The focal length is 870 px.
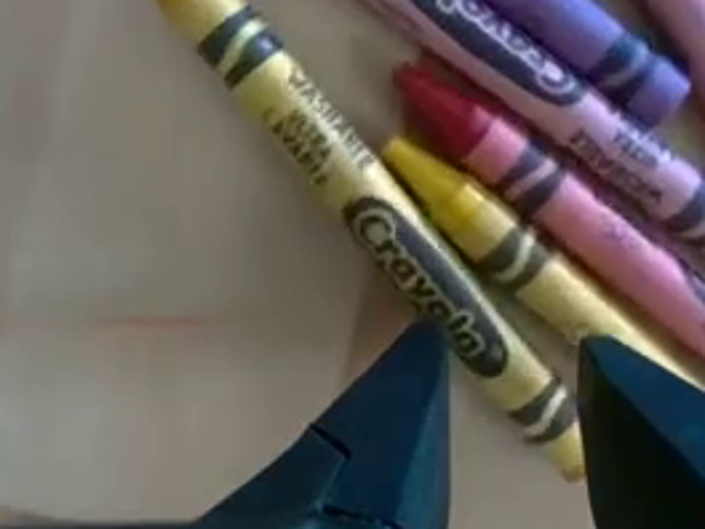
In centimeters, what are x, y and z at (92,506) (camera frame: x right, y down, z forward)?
(-3.4, 3.2, 12.3)

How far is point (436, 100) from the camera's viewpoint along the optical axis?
0.107 m

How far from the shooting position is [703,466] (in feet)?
0.227

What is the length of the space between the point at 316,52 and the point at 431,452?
5.7cm

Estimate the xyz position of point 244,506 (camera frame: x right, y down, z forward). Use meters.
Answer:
(-0.007, 0.017, 0.064)

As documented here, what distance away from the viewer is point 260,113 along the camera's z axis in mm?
111

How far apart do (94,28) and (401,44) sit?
3.8 cm

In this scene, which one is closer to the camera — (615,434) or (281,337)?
(615,434)

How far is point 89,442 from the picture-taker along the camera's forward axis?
12.1 centimetres

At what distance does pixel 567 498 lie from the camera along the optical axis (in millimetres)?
124

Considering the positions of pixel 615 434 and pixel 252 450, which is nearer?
pixel 615 434

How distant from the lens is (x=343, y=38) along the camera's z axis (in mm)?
111

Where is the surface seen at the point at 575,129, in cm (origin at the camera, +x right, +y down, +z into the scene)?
(2.9, -1.7, 10.8)

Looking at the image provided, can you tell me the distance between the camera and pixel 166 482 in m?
0.122

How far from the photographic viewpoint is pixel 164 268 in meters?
0.117

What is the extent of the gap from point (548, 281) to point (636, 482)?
3.5cm

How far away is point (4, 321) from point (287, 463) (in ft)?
0.201

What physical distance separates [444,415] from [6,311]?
61 mm

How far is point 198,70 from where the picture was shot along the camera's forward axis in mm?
112

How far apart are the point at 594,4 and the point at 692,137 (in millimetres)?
24
